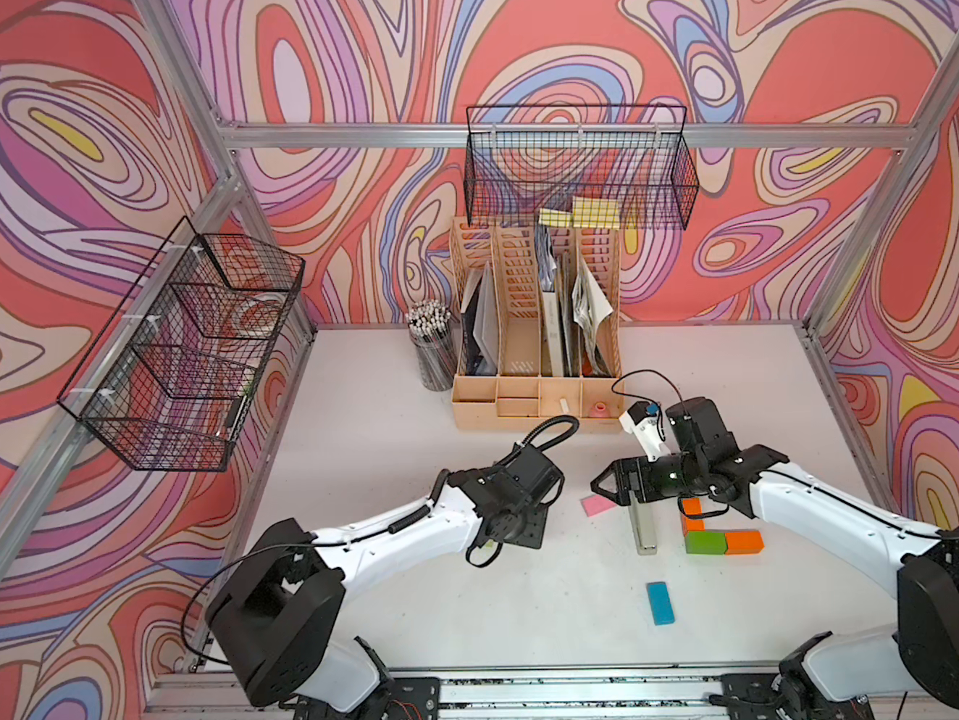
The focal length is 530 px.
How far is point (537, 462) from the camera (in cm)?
67.4
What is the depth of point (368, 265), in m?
1.14
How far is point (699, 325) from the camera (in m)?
1.25
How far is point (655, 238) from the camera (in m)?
1.11
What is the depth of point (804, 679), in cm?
65.5
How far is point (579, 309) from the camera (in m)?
0.97
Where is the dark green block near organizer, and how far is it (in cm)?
(704, 542), 91.3 cm
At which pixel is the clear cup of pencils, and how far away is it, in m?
(433, 329), 0.977 m
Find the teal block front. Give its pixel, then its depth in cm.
(661, 607), 83.2 cm
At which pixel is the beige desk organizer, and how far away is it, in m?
(542, 305), 0.880 m
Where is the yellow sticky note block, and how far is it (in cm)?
(585, 214), 84.4 cm
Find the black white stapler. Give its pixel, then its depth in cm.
(644, 519), 89.8 cm
